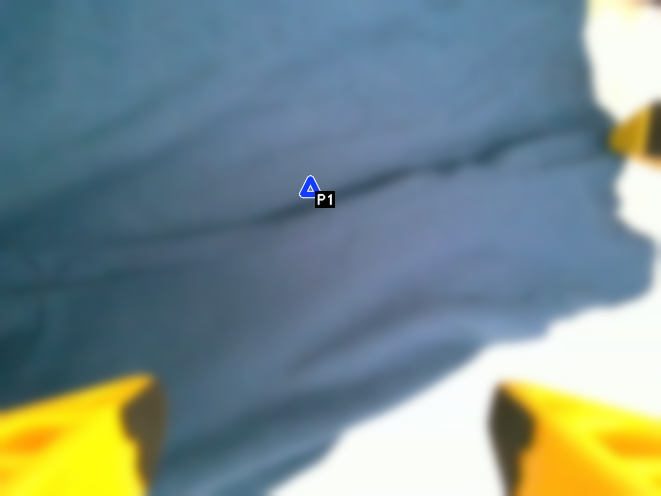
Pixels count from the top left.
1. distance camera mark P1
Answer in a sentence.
The depth is 18.6 centimetres.
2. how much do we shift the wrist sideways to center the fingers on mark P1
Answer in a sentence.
It comes to 0.8 centimetres to the left.
